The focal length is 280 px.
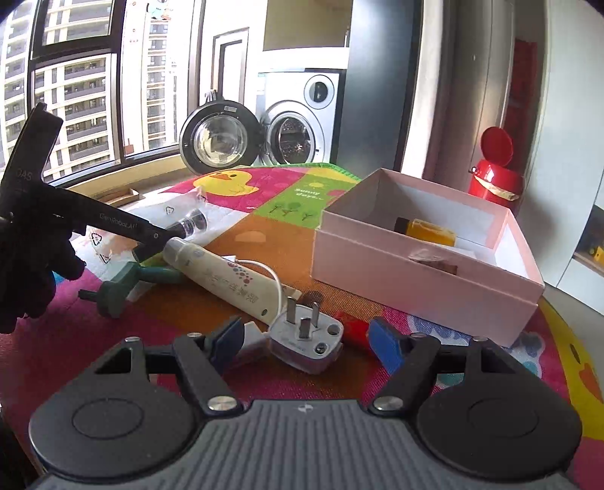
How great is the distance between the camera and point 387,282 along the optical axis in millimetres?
224

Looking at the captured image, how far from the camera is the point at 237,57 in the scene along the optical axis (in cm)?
157.0

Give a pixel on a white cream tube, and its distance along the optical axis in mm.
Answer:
(223,271), 220 mm

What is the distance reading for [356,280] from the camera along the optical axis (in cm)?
23.8

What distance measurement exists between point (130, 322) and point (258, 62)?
179.1 cm

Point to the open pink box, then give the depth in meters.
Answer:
(415, 279), 0.210 meters

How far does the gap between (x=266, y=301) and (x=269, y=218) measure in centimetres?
18.0

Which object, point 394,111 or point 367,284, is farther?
point 394,111

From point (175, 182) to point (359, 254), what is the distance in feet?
7.02

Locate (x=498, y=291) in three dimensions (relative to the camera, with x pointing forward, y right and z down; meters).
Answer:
(0.178, 0.147, 0.029)

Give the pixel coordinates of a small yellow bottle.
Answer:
(429, 231)

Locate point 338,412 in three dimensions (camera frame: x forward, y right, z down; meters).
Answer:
(0.054, 0.007, 0.034)

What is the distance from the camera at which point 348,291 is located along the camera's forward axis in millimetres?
248

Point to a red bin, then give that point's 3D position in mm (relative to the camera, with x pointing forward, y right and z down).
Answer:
[495, 181], at (928, 767, -297)

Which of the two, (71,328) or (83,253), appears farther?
(83,253)

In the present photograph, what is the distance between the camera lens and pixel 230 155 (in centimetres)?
163.6

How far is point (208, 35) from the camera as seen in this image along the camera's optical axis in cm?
161.4

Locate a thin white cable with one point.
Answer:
(279, 284)

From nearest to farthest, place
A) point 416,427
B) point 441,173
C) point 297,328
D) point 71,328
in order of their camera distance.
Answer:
point 416,427, point 297,328, point 71,328, point 441,173

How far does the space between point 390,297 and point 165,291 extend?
0.20 meters

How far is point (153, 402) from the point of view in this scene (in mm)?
51

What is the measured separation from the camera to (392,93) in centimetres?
104.6
